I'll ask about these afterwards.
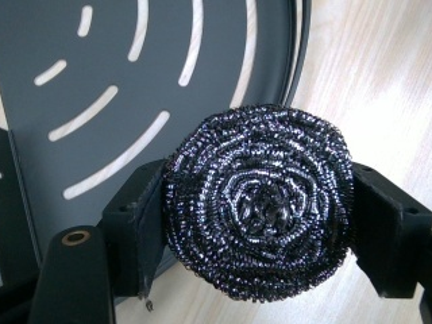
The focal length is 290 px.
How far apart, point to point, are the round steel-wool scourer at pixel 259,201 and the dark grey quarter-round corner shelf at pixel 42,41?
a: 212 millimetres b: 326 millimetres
a

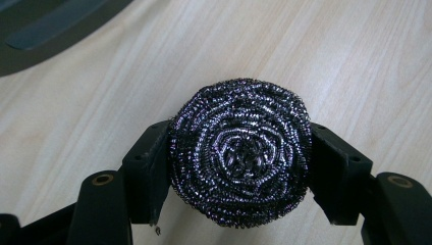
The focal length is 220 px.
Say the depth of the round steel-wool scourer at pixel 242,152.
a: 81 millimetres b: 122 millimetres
a

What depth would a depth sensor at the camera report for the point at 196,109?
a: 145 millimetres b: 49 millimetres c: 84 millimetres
c

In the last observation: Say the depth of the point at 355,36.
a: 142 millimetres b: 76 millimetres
a

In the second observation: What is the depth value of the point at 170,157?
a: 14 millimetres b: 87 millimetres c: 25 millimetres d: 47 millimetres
b

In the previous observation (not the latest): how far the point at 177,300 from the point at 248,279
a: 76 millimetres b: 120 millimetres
b

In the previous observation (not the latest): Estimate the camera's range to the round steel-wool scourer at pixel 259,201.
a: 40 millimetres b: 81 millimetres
b

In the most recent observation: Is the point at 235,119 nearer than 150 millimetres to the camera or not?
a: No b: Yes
b

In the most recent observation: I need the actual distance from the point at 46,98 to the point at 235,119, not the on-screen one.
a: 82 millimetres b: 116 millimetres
b

